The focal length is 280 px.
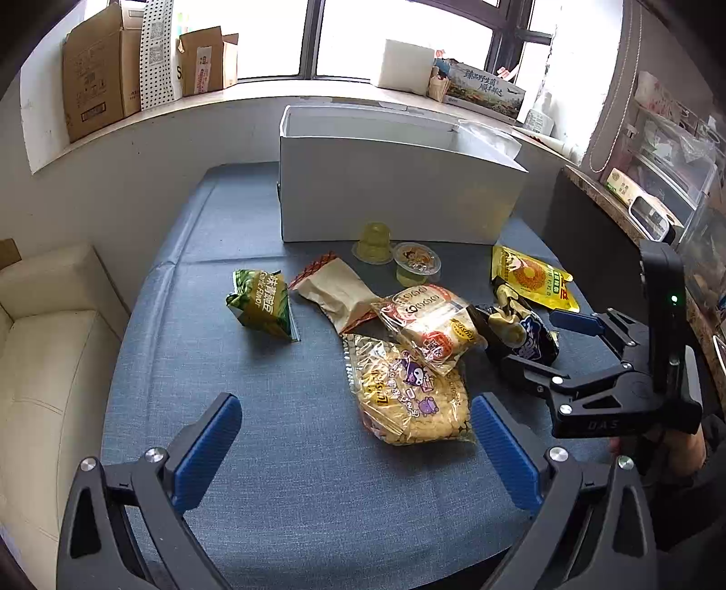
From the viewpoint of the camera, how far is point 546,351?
0.201 m

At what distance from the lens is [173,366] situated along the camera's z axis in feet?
0.610

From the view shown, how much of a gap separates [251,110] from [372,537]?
1.925 feet

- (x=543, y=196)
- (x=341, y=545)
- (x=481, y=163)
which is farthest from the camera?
(x=543, y=196)

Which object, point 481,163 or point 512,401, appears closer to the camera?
point 512,401

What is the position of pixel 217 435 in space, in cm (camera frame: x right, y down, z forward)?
(-5.0, 4.3, 8.4)

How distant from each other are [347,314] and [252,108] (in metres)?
0.427

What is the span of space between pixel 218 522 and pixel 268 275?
7.50 inches

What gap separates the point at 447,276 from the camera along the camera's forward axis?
29.4 centimetres

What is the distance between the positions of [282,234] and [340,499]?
257 millimetres

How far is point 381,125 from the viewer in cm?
37.3

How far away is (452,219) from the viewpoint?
309 mm

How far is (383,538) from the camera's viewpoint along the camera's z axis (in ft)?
0.436

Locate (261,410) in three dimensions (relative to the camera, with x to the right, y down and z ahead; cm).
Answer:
(-6.8, 6.7, 17.9)

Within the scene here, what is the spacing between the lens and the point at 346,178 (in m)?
0.247

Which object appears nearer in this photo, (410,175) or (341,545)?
(341,545)

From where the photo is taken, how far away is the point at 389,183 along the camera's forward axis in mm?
258

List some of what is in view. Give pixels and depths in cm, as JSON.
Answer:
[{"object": "yellow cracker pack", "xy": [408, 395], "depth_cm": 17.7}]
